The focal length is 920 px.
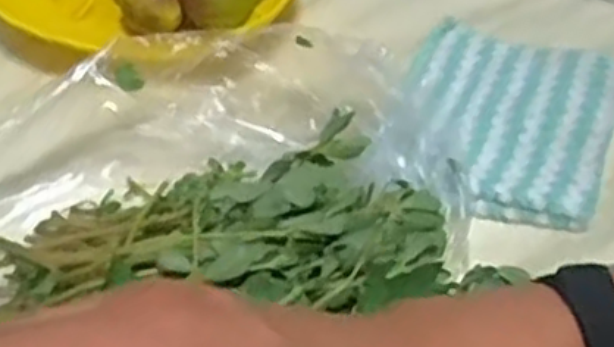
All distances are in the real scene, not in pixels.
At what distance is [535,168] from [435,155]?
0.169 feet

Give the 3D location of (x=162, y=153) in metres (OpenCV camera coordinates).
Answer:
(-0.078, -0.012, 0.526)

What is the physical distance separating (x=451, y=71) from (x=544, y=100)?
60 mm

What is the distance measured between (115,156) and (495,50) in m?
0.221

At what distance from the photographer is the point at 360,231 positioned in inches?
15.60

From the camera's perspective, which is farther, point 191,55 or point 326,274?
point 191,55

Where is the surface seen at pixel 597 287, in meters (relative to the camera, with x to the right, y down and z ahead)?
(0.102, 0.041, 0.316)

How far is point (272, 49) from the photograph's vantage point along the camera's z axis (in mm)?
506

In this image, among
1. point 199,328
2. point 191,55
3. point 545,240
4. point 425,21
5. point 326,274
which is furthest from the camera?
point 425,21

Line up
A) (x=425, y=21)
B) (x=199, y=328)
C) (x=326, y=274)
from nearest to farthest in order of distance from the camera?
(x=199, y=328), (x=326, y=274), (x=425, y=21)

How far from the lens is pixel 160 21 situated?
567 millimetres

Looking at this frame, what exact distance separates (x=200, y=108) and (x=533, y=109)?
178 millimetres

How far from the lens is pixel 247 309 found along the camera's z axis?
0.273m

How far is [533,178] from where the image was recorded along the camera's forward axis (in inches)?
17.75

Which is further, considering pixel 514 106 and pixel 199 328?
pixel 514 106

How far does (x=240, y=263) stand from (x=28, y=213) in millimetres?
165

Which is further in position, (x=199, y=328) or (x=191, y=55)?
(x=191, y=55)

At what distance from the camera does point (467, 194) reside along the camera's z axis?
1.487 ft

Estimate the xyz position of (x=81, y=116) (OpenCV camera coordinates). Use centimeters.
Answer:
(-11.6, -3.1, 50.4)

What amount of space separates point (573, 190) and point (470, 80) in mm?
96

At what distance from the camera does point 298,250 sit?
0.391 m

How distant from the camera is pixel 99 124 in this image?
0.507 m

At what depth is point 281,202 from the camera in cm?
41.5
